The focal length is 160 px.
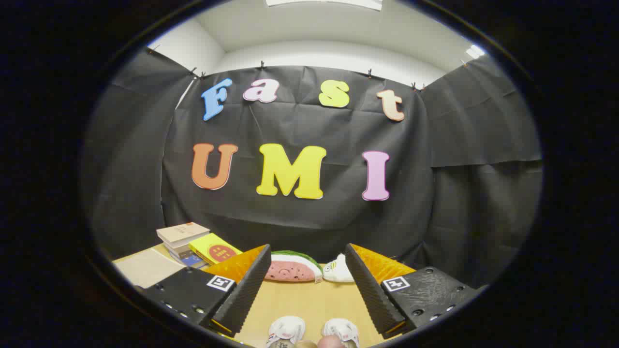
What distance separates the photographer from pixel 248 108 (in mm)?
798

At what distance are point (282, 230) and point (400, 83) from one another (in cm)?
141.5

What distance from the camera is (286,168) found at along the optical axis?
0.79 meters

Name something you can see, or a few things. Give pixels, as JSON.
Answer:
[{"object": "wooden table", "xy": [300, 301]}, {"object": "ceiling light panel", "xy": [372, 3]}]

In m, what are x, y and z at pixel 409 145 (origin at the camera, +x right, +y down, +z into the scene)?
(0.595, -0.221, 0.819)

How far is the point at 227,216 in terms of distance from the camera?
2.445ft

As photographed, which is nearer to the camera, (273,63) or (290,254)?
(290,254)

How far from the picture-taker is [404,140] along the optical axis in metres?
0.81

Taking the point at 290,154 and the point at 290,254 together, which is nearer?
the point at 290,254

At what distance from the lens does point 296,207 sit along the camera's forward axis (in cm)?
77.9

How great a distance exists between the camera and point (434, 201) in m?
0.76

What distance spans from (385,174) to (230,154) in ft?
2.88

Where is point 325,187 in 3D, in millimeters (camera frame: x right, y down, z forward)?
(59, 62, 794)

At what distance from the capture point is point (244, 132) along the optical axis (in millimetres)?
796

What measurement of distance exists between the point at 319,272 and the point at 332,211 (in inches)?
14.42

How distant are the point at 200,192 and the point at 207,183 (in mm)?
82

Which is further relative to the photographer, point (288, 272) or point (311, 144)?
point (311, 144)

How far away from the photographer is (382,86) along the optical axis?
84.1cm
